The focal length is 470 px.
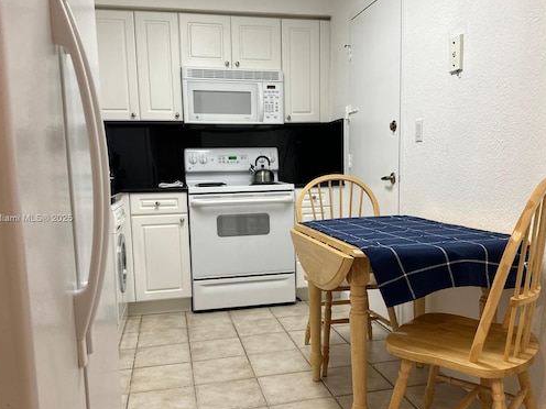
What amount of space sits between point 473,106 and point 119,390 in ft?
6.10

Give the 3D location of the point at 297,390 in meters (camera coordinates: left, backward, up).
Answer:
(-0.12, -2.29, -0.92)

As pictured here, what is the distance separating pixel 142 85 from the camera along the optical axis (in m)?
3.77

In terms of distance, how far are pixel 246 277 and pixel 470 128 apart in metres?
2.09

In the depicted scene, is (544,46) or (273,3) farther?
(273,3)

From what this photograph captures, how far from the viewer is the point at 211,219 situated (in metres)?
3.58

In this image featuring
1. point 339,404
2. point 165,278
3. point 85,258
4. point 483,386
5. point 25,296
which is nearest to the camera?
point 25,296

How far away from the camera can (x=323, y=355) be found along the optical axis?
2.42 meters

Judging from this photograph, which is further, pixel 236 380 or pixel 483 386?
pixel 236 380

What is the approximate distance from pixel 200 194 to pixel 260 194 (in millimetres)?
446

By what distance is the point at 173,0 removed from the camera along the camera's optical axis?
3.71 meters

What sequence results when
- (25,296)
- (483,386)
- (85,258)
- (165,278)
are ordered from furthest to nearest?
(165,278), (483,386), (85,258), (25,296)

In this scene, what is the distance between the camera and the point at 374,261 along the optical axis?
160 centimetres

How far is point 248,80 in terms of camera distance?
12.8ft

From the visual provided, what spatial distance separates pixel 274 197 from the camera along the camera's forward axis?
12.0ft

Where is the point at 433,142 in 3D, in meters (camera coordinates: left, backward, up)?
(-0.85, -2.49, 0.33)

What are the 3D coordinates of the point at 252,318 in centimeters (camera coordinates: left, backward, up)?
(15, -348, -84)

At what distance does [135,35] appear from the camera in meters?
3.71

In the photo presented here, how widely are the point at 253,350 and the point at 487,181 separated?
64.9 inches

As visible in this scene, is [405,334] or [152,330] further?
[152,330]

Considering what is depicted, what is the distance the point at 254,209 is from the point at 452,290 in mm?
1703

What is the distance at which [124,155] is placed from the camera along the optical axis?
13.2ft

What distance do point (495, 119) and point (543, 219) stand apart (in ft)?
2.20
